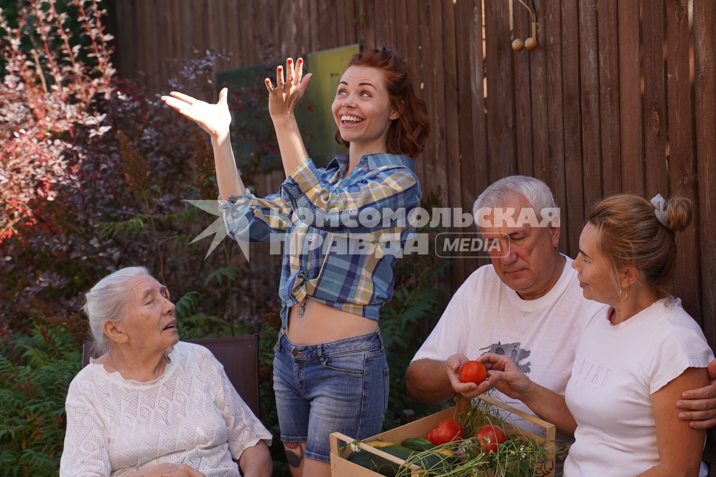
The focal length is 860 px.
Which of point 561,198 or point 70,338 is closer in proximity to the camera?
point 561,198

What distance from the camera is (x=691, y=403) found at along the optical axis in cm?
213

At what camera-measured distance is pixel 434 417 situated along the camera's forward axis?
2603mm

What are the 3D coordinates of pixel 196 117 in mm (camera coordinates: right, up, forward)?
(-477, 359, 2558)

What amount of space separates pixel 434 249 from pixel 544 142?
863 mm

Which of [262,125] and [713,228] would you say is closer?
[713,228]

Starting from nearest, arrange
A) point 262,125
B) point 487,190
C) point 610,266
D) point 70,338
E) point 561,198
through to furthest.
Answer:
1. point 610,266
2. point 487,190
3. point 561,198
4. point 70,338
5. point 262,125

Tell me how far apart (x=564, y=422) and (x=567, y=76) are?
4.51 feet

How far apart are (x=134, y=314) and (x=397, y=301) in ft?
4.97

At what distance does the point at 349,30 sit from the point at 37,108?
1.83 meters

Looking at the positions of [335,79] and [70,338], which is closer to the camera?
[70,338]

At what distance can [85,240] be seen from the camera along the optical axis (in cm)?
438

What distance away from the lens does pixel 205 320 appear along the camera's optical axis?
4.06m

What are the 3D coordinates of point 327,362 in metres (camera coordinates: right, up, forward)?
(-0.09, -0.37, 2.55)

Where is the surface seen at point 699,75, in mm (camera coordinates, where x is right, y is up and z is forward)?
(1043, 498, 2619)

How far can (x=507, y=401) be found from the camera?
282cm

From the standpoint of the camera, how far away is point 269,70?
16.1 feet

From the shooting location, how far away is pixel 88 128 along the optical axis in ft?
17.1

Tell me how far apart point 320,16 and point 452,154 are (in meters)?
1.52

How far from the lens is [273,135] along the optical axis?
4.55 metres

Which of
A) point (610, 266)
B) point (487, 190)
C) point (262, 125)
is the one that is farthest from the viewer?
point (262, 125)

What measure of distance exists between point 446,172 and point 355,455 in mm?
2054

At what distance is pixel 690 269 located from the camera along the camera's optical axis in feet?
8.82
